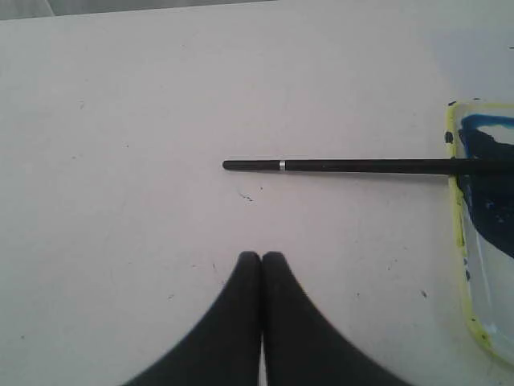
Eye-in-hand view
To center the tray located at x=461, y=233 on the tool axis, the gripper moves 13.6cm right and 5.9cm down.
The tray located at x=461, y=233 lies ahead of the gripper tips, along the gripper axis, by 13.7cm.
